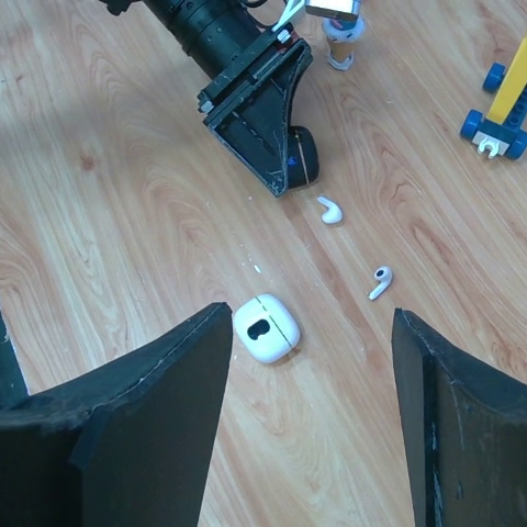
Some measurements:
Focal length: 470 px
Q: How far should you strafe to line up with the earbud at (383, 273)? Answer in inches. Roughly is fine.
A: 2 right
